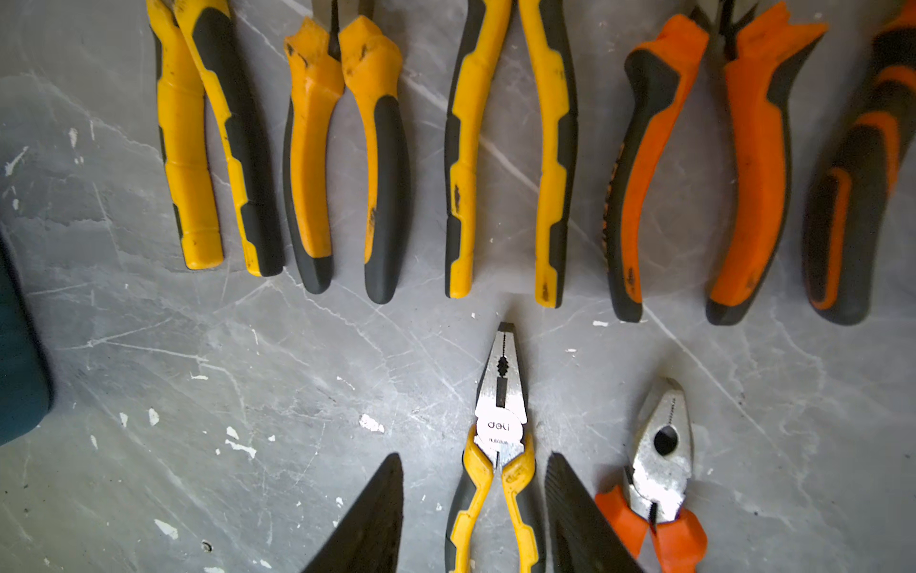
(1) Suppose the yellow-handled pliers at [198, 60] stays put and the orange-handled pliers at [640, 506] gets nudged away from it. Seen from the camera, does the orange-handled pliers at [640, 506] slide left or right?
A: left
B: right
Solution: B
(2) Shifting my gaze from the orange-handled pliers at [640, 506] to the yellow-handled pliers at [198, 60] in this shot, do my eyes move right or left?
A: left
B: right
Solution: A
